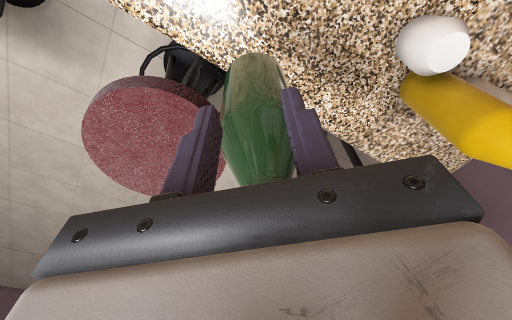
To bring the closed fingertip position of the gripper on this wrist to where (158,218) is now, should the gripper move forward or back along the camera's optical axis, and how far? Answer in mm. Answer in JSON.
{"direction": "back", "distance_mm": 82}

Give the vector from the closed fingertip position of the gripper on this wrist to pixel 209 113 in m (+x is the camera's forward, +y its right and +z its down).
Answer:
(-0.012, -0.023, 0.004)

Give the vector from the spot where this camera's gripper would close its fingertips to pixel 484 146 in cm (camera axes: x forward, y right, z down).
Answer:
(17.7, 31.9, 1.2)

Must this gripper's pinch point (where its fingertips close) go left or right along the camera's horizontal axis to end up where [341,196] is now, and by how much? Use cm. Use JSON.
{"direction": "right", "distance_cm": 2.5}

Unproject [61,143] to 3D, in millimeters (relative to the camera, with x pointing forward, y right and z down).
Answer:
(1670, -1373, -117)

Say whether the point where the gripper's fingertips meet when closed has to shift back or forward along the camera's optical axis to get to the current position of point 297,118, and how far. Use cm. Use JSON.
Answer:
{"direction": "back", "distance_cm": 3.8}

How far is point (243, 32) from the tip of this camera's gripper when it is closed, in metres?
0.328

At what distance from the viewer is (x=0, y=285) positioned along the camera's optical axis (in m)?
2.995

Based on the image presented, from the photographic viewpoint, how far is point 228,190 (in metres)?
0.069

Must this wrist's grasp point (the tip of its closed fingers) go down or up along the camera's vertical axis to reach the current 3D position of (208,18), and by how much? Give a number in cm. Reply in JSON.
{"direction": "up", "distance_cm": 20.8}

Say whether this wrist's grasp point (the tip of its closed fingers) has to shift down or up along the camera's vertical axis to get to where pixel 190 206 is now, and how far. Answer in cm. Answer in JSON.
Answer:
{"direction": "down", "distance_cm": 4.4}

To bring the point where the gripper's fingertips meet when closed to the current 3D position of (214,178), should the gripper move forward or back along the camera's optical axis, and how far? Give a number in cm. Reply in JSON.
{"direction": "back", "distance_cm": 2.8}

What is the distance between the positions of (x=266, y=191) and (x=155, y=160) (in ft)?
2.593

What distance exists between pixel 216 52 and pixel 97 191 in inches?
80.99

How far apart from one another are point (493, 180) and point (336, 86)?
64.01 inches

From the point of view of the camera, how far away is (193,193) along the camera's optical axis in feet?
0.303

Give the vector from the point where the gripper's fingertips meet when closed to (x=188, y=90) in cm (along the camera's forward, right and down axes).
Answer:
(52.6, -18.9, -16.7)

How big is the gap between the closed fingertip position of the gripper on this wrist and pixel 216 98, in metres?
1.421

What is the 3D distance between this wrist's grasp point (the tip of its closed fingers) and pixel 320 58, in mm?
362

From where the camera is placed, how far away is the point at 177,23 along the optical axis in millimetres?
402
